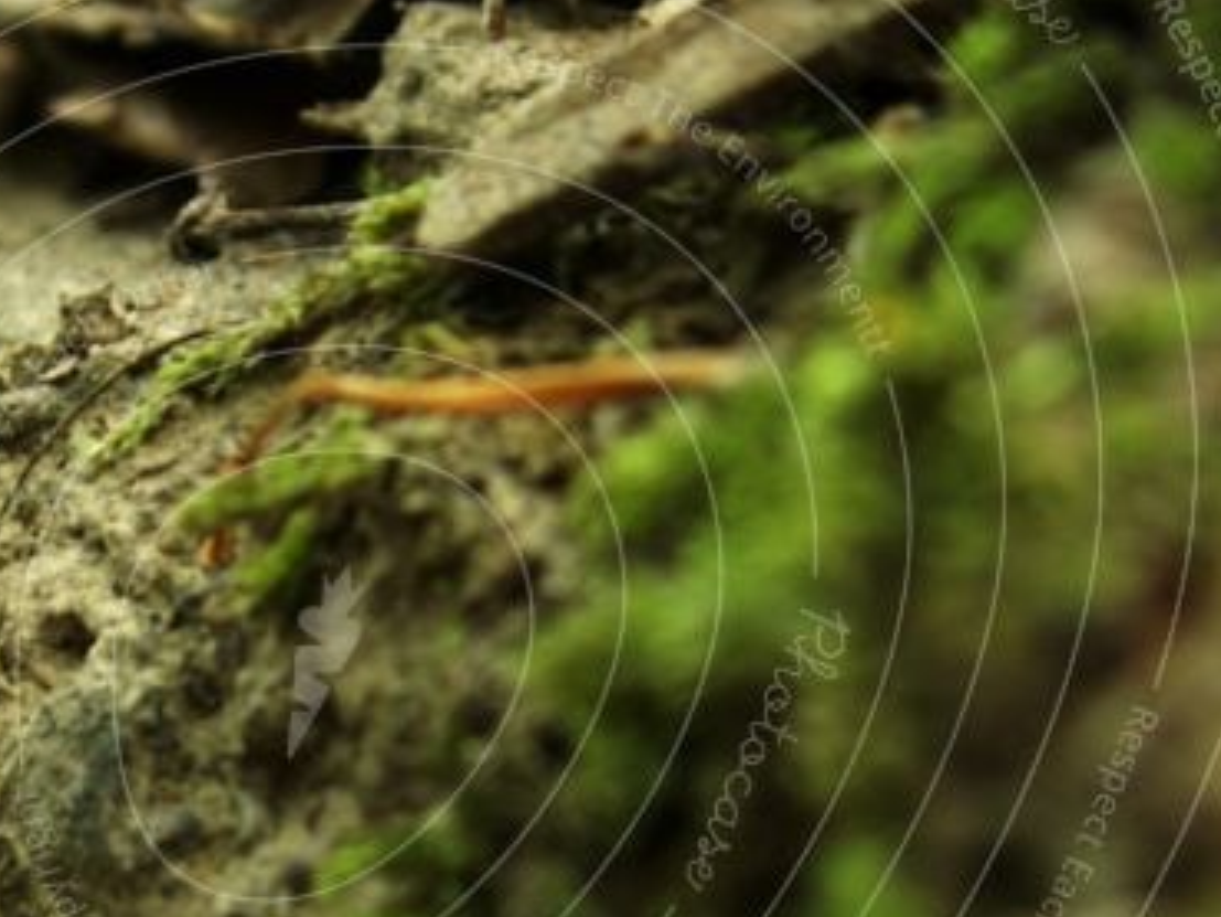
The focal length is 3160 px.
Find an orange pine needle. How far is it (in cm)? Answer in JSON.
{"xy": [527, 385], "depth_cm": 19.1}
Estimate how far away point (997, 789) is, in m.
0.173
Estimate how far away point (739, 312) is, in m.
0.191
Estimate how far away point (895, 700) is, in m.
0.177
